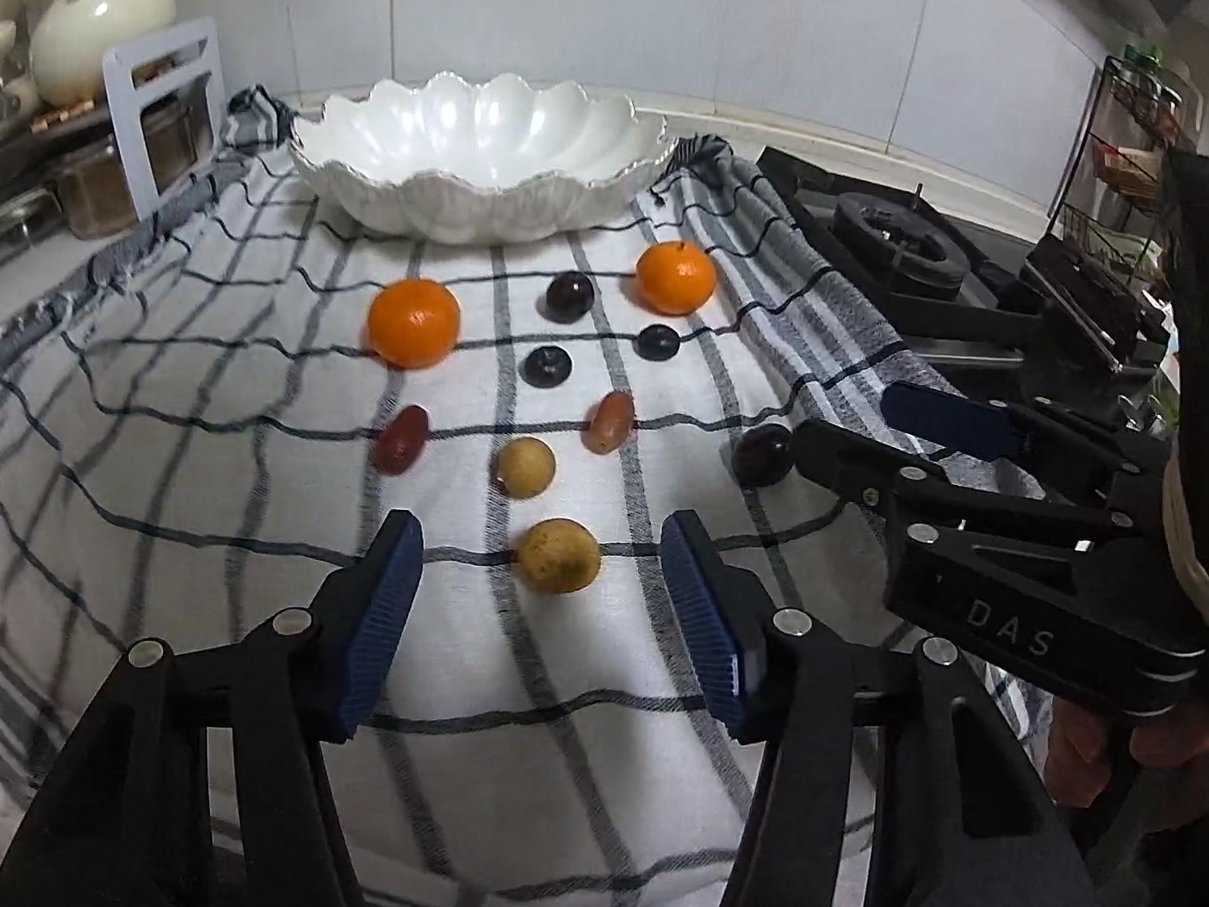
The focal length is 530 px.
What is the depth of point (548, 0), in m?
0.412
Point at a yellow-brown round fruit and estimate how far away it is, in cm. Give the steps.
Pixel: (558, 555)
Endpoints: (517, 556), (600, 556)
Span in the image = 600 − 517 = 83 px
Physical span ≈ 2.8 cm
Depth = focal length × physical span ÷ span in the image = 530 × 2.8 ÷ 83 = 17.9 cm
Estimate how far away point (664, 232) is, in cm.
37.0
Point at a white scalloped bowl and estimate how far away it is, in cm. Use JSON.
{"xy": [449, 158], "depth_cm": 42.9}
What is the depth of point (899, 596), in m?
0.086
